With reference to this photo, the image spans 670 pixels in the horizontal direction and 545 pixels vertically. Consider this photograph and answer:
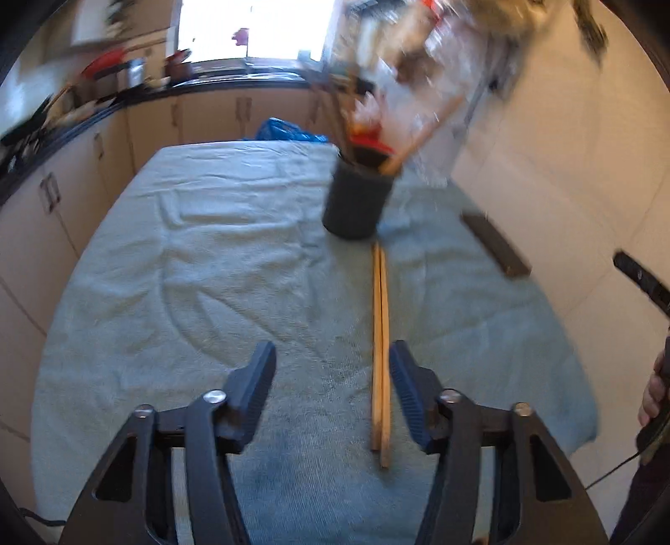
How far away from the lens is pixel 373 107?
3.399ft

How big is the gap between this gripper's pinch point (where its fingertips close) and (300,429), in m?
0.088

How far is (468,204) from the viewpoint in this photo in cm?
49.1

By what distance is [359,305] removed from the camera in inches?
10.11

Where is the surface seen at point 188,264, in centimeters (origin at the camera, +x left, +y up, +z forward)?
(15.6, 1.6, 24.7)

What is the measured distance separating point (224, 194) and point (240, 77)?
132.1cm

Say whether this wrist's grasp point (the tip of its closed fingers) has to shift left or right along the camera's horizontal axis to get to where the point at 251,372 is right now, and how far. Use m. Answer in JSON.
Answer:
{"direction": "left", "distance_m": 0.031}

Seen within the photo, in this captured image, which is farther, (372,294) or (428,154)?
(428,154)

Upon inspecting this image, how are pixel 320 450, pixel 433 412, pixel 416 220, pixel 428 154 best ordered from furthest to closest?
1. pixel 428 154
2. pixel 416 220
3. pixel 320 450
4. pixel 433 412

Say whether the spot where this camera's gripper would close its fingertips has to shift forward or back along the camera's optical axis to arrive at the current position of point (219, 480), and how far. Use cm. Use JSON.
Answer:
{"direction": "back", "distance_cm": 8.7}

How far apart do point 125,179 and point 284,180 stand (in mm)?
1379

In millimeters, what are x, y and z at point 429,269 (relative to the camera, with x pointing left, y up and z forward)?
(-123, 13, 315)

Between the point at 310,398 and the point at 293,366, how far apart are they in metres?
0.030

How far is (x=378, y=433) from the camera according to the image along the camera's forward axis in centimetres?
17.1

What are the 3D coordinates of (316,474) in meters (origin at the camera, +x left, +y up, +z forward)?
(0.012, -0.138, 0.144)

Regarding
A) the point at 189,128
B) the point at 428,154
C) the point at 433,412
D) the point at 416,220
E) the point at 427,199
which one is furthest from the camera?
the point at 189,128

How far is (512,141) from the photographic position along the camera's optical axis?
1.548 ft

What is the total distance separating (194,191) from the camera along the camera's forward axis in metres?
0.341

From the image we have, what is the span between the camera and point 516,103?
41.5 centimetres

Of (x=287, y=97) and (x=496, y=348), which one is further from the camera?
(x=287, y=97)

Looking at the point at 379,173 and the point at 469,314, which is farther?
the point at 469,314

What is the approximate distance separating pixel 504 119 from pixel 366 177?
569 millimetres

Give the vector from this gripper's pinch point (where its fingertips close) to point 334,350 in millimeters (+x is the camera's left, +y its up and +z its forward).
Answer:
(-2, -27, 88)

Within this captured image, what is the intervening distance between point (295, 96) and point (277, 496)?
152.2cm

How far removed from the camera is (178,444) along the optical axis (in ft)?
0.200

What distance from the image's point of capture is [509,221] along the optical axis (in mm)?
539

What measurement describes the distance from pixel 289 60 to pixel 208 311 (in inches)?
77.64
